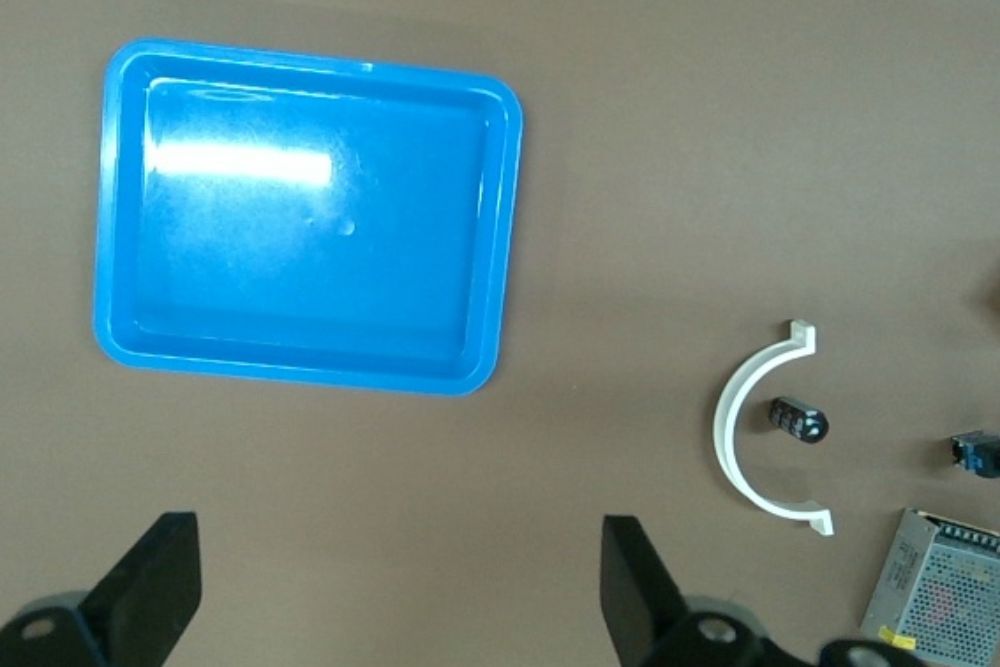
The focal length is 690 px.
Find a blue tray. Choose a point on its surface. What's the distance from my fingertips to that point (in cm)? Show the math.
Where the fingertips would meet: pixel (400, 553), depth ≈ 16.4 cm
Blue tray: pixel (305, 221), depth ≈ 58.3 cm
Forward = object depth - fingertip depth = 58.3 - 16.4 = 41.9 cm
Right of the fingertips ≈ -10.6 cm
Down from the fingertips ≈ -12.5 cm
Straight-line distance = sqrt(forward^2 + right^2 + down^2) = sqrt(41.9^2 + (-10.6)^2 + (-12.5)^2) = 45.0 cm
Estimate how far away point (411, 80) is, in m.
0.547
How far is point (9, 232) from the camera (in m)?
0.569
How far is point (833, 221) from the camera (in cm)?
61.1
